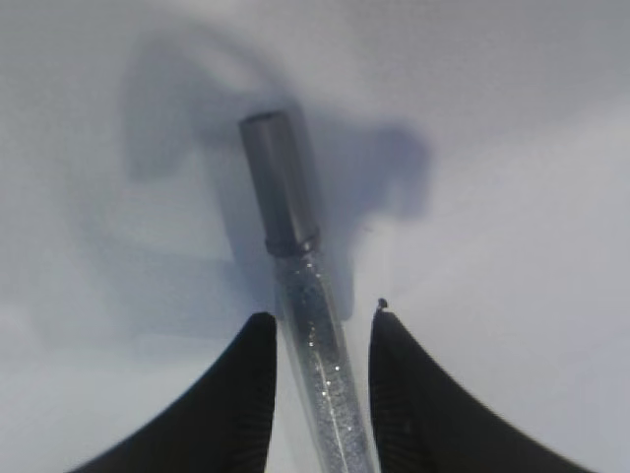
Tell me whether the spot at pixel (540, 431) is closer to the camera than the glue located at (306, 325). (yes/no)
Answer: No
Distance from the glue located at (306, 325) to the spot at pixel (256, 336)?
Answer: approx 2.8 cm
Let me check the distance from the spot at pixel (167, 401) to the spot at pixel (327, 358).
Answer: Approximately 4.6 cm.
